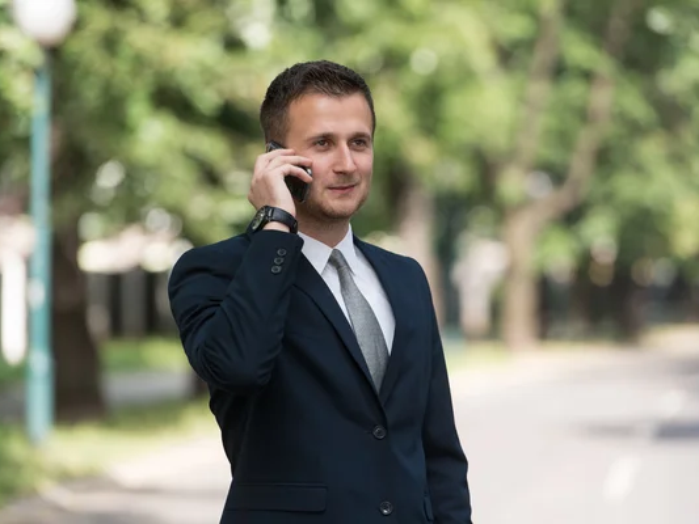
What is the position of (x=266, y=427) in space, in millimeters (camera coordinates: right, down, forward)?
(-170, 342, 3325)

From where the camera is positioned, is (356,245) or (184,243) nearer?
(356,245)

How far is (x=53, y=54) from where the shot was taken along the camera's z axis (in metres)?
16.6

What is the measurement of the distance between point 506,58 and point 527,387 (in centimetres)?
1211

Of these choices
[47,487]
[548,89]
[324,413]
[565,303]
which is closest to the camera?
[324,413]

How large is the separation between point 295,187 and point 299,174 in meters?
0.06

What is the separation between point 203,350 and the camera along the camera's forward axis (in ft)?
10.6

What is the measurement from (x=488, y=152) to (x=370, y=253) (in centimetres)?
3387

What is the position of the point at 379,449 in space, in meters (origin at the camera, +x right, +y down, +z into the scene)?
(0.06, 0.39, 3.35)

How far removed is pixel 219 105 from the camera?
18.6 meters

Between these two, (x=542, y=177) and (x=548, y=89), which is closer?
(x=548, y=89)

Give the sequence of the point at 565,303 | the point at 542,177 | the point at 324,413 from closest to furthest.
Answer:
the point at 324,413 → the point at 542,177 → the point at 565,303

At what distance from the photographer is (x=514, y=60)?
3851cm

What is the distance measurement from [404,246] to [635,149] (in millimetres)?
10505

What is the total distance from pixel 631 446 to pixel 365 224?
11702 millimetres

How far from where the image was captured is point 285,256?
10.8 ft

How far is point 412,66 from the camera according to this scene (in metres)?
26.1

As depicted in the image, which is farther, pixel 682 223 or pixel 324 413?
pixel 682 223

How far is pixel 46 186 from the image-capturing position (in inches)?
608

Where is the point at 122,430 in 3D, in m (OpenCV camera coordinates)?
(-2.54, 1.89, 18.09)

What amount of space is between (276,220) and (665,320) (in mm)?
72438

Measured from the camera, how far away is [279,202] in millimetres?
3362

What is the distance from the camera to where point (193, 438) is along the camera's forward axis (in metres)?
17.9
